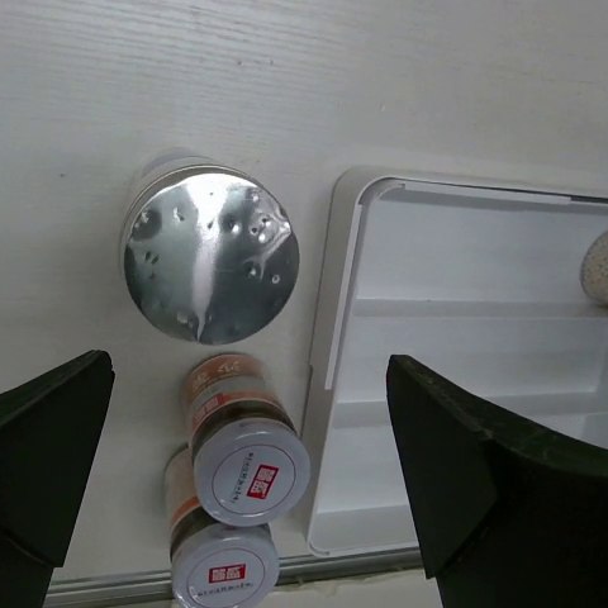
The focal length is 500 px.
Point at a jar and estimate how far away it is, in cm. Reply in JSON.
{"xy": [250, 455], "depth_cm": 25.2}
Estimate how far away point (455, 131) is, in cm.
31.8
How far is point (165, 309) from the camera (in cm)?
15.9
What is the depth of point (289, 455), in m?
0.26
